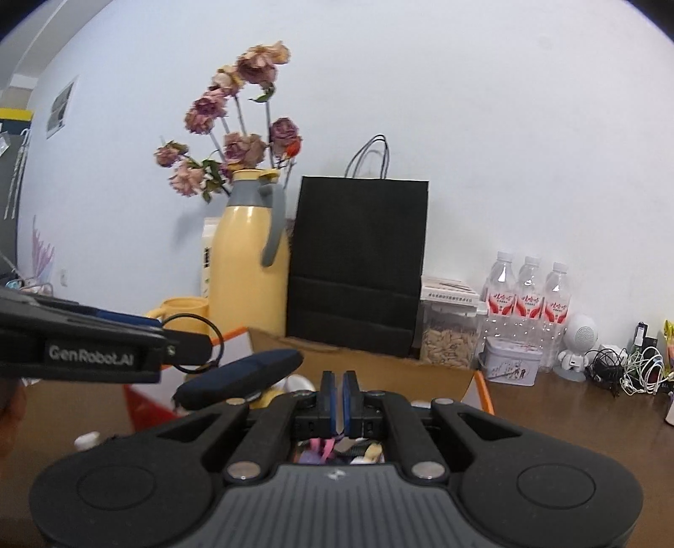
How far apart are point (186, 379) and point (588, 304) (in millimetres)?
761

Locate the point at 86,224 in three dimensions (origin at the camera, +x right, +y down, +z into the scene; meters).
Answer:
(-1.091, -0.344, 0.999)

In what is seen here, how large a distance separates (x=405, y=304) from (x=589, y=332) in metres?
0.398

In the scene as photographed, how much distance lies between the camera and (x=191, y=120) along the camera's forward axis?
527 mm

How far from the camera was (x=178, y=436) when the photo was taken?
6.9 cm

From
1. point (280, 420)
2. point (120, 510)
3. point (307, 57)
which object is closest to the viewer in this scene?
point (120, 510)

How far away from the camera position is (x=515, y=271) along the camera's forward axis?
57.4cm

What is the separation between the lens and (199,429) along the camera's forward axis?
74 millimetres

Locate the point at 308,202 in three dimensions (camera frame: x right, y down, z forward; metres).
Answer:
(-0.058, -0.197, 0.586)

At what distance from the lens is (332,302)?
59.2 cm

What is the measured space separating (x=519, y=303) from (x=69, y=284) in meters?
1.782

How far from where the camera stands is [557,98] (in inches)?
18.27

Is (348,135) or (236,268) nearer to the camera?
(236,268)

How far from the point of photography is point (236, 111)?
70.0 cm

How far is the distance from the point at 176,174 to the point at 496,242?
65.9cm

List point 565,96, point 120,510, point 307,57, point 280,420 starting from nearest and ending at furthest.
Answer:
point 120,510 → point 280,420 → point 565,96 → point 307,57

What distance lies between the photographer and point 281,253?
0.500 m

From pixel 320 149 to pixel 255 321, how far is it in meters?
0.428

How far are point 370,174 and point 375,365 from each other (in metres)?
0.436

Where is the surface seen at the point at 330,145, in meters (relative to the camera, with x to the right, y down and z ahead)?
(-0.018, -0.364, 0.653)

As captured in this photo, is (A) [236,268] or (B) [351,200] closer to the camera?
(A) [236,268]

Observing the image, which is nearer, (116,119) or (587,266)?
(587,266)

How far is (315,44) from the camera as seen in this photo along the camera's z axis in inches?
23.91
